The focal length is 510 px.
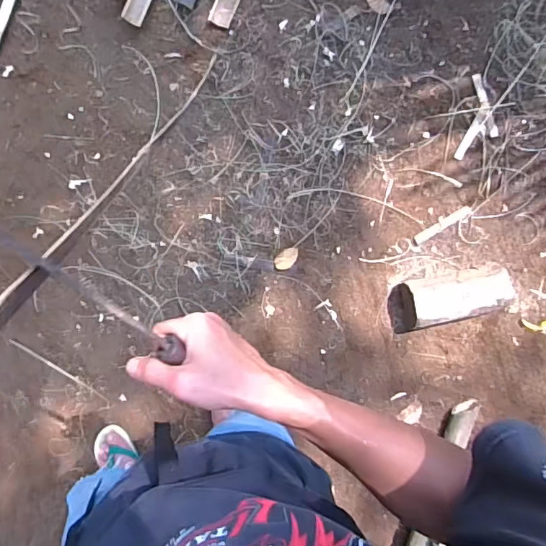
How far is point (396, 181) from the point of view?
61.50 inches

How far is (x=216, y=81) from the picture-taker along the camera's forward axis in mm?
1523

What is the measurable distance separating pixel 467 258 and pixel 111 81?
1196mm

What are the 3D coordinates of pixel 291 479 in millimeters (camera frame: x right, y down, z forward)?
(20, 229, 562)

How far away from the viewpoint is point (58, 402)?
4.625 ft

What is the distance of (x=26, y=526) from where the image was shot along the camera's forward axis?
1.352 meters

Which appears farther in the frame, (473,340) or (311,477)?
(473,340)

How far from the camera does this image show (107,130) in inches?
58.67

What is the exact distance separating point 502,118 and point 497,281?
0.545 meters

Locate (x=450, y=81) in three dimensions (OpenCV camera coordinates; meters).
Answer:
(0.555, -0.597, 1.603)

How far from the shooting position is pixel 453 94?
159.6cm

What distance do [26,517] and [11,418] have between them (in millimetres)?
265

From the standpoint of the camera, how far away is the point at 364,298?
151.1 centimetres

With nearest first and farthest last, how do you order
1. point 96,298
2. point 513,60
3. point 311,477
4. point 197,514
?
point 197,514 → point 311,477 → point 96,298 → point 513,60

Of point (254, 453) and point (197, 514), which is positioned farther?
point (254, 453)

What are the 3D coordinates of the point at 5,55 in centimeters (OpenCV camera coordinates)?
(-79.4, -64.5, 148.9)

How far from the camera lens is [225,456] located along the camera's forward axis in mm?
587

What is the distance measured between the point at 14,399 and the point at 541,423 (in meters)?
1.511

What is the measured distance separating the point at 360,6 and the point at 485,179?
66.6 cm

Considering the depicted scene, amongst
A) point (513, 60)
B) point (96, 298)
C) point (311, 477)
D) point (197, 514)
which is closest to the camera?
point (197, 514)

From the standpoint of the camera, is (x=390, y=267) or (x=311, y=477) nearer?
(x=311, y=477)

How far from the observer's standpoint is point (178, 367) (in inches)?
17.23

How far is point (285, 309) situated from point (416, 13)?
102.1 centimetres
